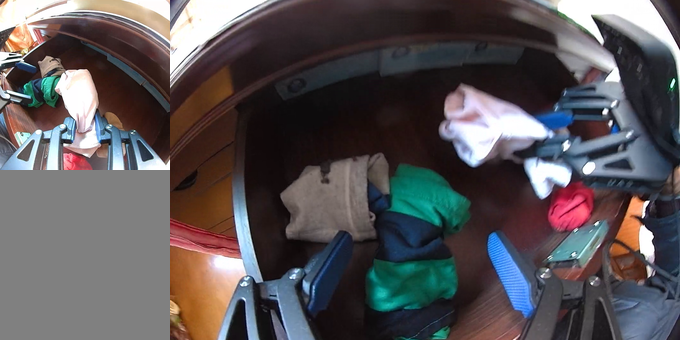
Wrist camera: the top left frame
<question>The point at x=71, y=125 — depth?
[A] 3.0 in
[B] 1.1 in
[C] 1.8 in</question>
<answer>[A] 3.0 in</answer>
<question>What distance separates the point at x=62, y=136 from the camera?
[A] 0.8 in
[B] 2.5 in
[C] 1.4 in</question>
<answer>[B] 2.5 in</answer>
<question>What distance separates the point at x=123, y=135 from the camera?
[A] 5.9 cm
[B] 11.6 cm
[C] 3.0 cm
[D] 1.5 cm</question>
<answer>[A] 5.9 cm</answer>
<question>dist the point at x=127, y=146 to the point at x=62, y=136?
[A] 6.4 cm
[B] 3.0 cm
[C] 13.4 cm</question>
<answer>[A] 6.4 cm</answer>
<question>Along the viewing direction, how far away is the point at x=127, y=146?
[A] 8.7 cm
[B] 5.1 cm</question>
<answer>[B] 5.1 cm</answer>
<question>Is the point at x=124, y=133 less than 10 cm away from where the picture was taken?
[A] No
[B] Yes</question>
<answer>[B] Yes</answer>
